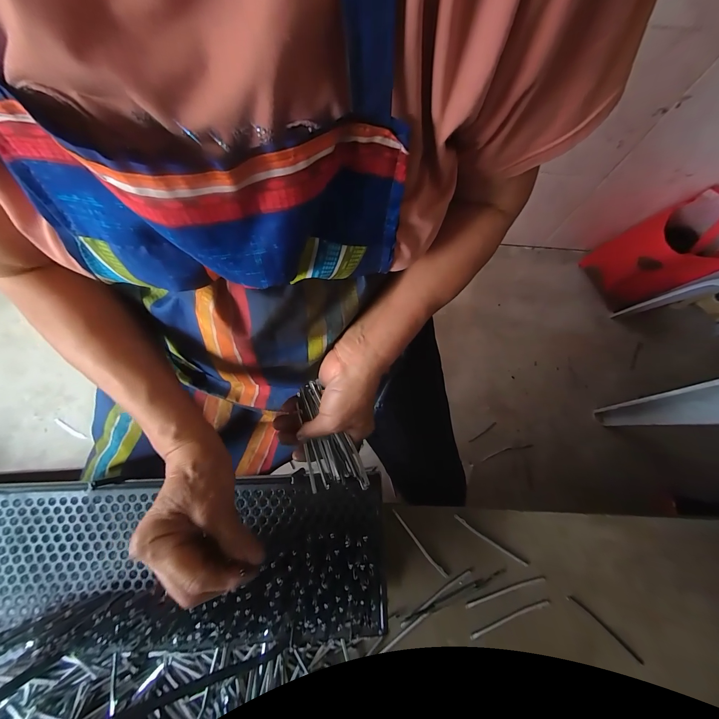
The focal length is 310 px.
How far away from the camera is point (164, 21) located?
0.360ft

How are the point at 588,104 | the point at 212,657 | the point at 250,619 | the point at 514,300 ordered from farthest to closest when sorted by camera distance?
the point at 514,300
the point at 212,657
the point at 250,619
the point at 588,104

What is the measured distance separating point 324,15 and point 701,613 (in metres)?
0.694

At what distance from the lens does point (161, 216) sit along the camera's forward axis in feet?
0.455

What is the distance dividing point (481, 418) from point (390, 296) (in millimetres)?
786

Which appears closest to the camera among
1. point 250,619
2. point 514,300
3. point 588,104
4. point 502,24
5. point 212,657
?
point 502,24

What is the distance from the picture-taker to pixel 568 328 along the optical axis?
3.300 feet

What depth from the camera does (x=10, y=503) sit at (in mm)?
327

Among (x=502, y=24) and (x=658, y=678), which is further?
(x=658, y=678)

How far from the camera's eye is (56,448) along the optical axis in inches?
35.21

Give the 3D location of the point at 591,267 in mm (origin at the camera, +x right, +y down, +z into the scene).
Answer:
(778, -309, 1041)

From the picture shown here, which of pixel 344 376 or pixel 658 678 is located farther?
pixel 658 678

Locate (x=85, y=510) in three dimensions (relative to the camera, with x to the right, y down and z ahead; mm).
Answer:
(-288, 158, 326)

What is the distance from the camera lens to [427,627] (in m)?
0.387

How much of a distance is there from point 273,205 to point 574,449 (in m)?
1.074

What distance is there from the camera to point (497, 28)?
13.1 centimetres

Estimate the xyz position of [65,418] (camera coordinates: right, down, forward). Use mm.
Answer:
(-867, 173, 918)

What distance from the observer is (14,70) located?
0.386 ft

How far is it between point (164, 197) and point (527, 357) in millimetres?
1059

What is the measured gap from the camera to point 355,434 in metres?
0.319

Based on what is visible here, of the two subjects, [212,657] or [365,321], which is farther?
[212,657]

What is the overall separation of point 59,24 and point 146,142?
0.045 metres

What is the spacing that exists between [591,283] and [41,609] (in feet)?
4.521
